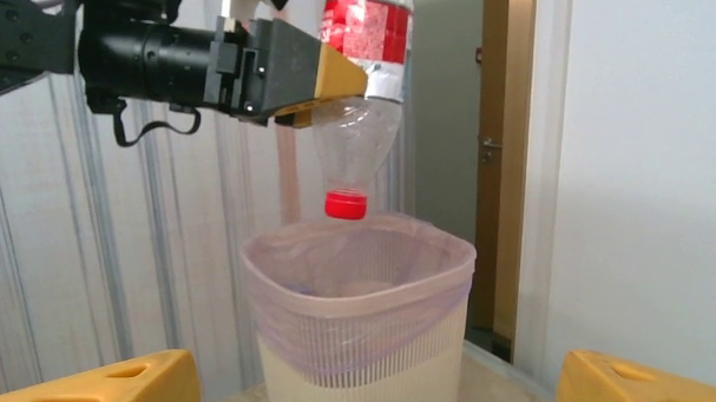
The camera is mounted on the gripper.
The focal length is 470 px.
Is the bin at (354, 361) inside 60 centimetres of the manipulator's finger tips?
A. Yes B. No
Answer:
A
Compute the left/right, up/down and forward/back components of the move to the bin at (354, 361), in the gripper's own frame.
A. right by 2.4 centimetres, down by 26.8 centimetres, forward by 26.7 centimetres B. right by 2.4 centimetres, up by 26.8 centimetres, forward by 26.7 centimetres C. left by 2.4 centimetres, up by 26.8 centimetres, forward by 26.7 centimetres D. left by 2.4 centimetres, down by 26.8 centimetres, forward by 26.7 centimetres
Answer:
D
